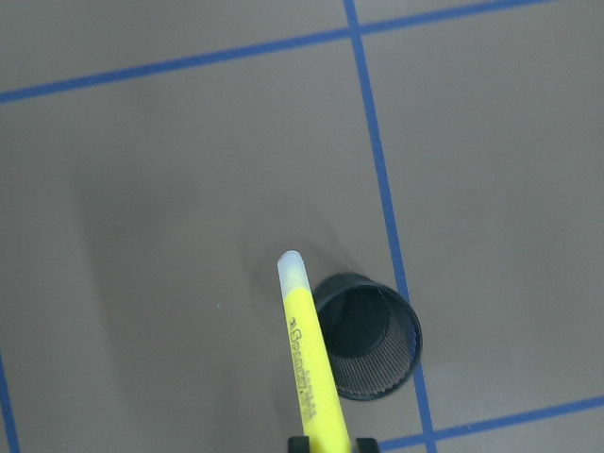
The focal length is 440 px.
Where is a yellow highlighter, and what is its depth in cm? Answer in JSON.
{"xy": [324, 425], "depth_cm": 17.2}
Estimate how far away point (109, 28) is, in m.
0.439
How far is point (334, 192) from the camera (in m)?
0.441
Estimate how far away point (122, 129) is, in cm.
43.8
